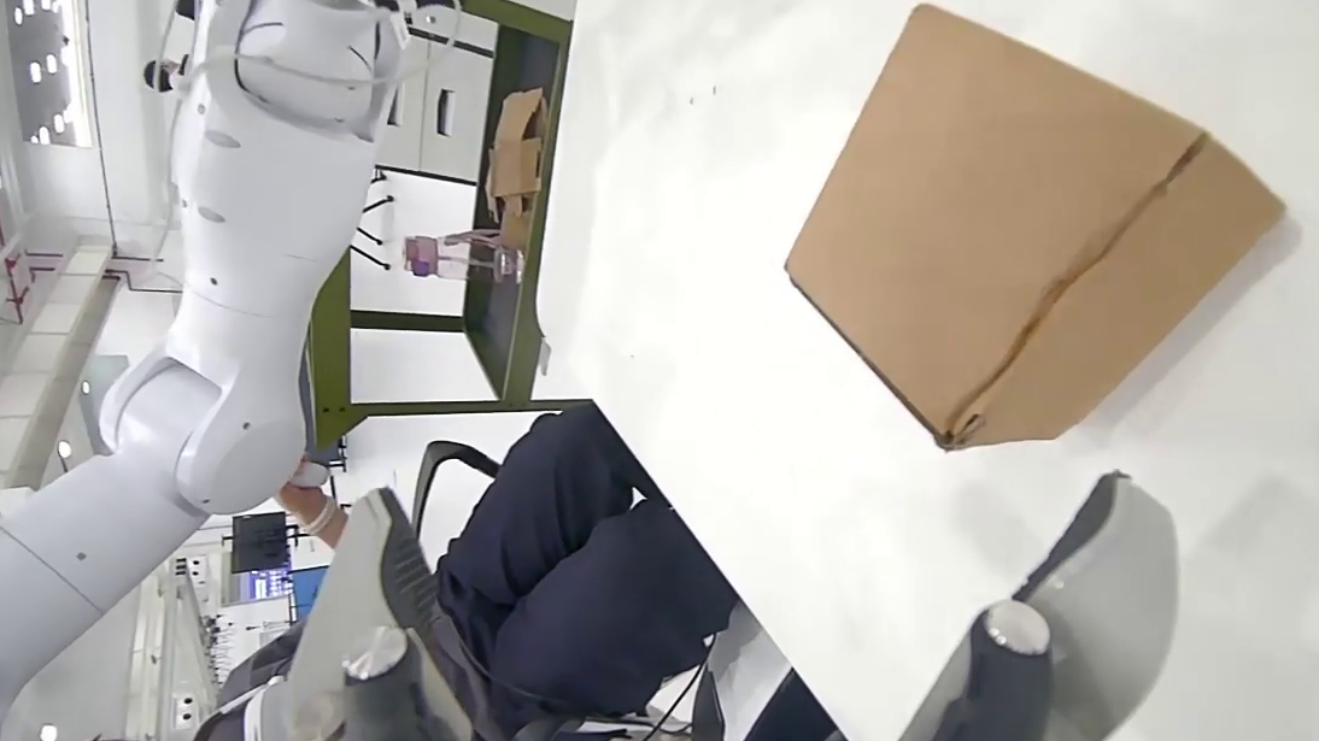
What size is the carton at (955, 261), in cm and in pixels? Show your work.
True size ≈ 8.2 cm
Edge pixels: (862, 357), (1123, 89)
Size in the image = sqrt((1123 - 862)^2 + (357 - 89)^2) = 374 px
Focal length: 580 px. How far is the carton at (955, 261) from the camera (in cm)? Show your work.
Depth = focal length * true size / size in the image = 580 * 8.2 / 374 = 12.7 cm
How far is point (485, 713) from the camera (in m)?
0.782
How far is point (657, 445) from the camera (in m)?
0.427
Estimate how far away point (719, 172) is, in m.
0.333
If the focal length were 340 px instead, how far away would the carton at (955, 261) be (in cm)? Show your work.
Depth = focal length * true size / size in the image = 340 * 8.2 / 374 = 7.5 cm
